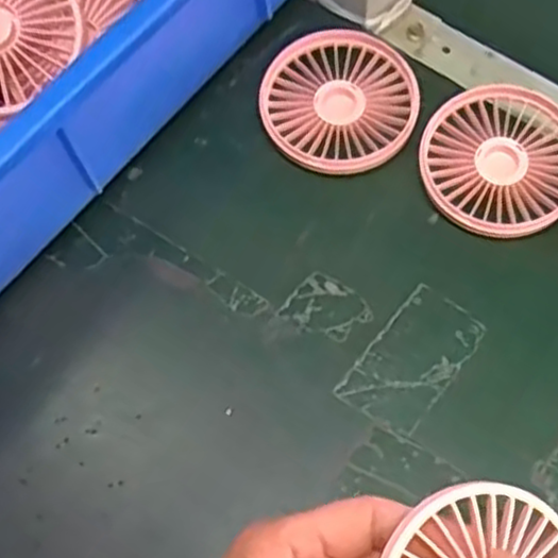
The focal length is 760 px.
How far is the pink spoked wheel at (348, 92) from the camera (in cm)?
43.7
